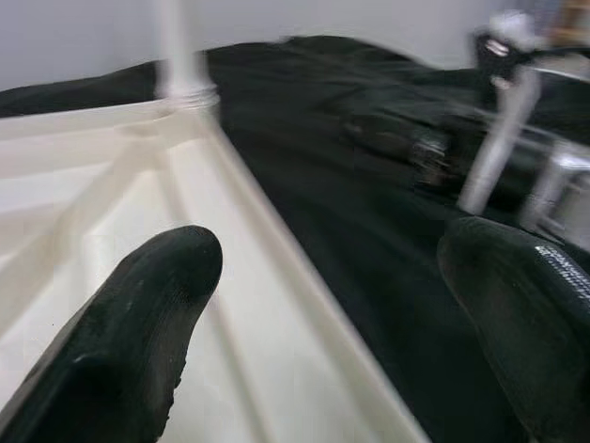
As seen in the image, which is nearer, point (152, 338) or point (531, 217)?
point (152, 338)

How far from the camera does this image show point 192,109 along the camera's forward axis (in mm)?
317

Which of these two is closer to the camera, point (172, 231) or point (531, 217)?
point (172, 231)

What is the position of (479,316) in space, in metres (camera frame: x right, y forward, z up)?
(0.042, 0.085, -0.021)

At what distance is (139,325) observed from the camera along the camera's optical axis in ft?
0.203

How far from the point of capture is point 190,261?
0.084m

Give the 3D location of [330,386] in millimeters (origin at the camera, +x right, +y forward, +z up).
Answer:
(16, 167, -72)

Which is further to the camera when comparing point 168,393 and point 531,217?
point 531,217

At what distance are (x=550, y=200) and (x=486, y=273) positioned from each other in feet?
0.522

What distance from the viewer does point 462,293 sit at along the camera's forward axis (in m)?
0.092

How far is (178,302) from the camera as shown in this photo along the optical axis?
0.249ft

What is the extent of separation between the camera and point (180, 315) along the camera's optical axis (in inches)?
3.06

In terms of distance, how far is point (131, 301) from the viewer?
0.210ft

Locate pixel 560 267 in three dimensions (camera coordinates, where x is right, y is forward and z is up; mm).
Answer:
(47, 67, -8)

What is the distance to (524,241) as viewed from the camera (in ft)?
0.247

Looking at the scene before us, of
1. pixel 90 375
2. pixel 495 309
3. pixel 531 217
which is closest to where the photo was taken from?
pixel 90 375

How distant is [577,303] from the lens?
0.199ft

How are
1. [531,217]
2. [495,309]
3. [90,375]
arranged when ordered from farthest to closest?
1. [531,217]
2. [495,309]
3. [90,375]

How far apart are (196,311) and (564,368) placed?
2.87 inches
